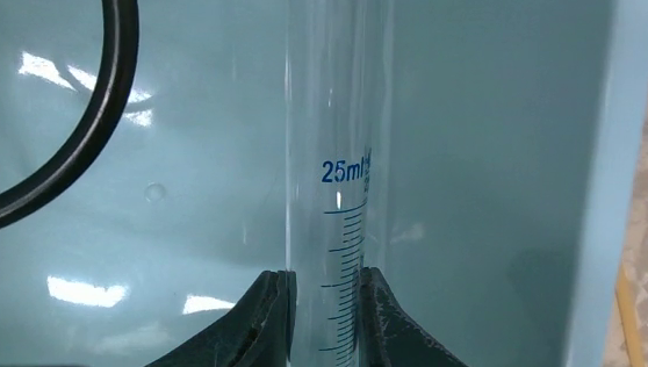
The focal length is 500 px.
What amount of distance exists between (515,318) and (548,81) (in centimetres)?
6.1

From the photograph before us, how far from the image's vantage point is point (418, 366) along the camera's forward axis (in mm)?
76

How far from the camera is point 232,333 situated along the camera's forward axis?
93mm

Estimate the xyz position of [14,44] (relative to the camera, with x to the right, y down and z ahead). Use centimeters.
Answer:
(-11.6, -5.2, 19.4)

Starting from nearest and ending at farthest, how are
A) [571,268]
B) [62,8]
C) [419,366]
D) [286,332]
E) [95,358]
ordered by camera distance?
1. [419,366]
2. [571,268]
3. [286,332]
4. [62,8]
5. [95,358]

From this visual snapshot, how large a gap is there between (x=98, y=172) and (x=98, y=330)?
0.072 m

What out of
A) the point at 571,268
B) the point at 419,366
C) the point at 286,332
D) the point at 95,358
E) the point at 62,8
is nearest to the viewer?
the point at 419,366

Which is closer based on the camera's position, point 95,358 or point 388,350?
point 388,350

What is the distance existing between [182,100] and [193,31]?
28 mm

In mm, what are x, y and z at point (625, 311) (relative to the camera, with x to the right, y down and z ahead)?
(188, 80, 297)

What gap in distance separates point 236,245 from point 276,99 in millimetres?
69

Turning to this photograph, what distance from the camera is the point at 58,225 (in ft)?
0.696

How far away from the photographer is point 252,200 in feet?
0.743

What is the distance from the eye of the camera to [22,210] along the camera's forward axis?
90 mm

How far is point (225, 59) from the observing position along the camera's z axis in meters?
0.211

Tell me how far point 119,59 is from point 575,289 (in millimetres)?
101

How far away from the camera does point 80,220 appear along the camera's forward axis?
0.214 m

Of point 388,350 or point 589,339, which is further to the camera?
point 589,339

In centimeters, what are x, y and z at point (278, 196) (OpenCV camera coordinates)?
(-2.0, 0.6, 22.8)

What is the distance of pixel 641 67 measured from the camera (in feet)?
0.298

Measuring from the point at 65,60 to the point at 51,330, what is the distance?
11.5 centimetres

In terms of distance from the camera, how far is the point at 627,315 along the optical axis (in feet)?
0.978

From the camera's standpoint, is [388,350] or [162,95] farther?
[162,95]
